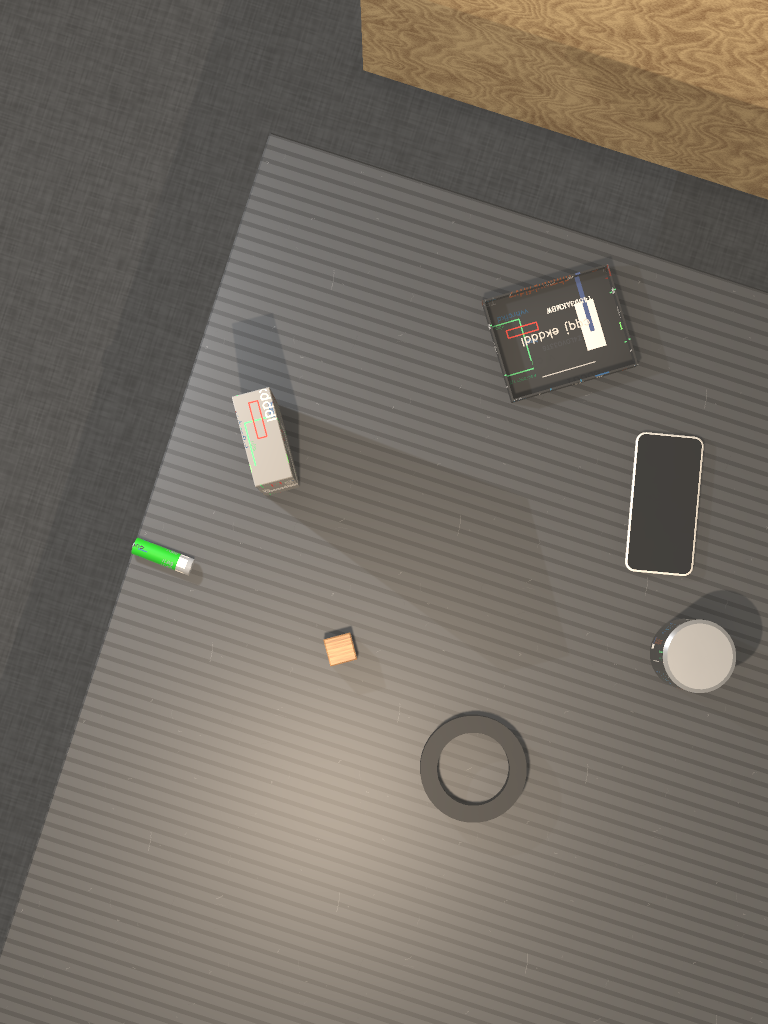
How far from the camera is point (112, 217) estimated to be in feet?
10.34

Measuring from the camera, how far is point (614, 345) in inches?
86.36

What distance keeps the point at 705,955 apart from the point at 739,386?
602 millimetres

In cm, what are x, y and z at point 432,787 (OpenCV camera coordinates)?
(5.1, 28.7, 215.2)

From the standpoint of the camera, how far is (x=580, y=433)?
2193 mm

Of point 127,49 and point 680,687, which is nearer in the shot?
point 680,687

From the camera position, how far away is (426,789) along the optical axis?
2.15 metres

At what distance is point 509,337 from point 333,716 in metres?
0.44

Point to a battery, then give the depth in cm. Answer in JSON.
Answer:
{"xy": [162, 556], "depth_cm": 216.9}

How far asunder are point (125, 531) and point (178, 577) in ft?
3.15

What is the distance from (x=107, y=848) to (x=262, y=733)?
7.99 inches

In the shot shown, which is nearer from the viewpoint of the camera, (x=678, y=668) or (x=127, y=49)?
(x=678, y=668)

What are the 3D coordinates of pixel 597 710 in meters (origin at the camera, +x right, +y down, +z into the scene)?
(0.226, 0.210, 2.180)

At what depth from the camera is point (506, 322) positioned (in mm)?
2195

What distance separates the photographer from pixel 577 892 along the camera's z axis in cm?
217.1

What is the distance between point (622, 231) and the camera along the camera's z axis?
3.15 metres

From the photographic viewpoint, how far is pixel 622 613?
218.4 cm

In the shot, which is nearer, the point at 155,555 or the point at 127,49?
the point at 155,555

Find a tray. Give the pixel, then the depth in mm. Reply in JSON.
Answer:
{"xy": [559, 333], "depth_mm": 2194}
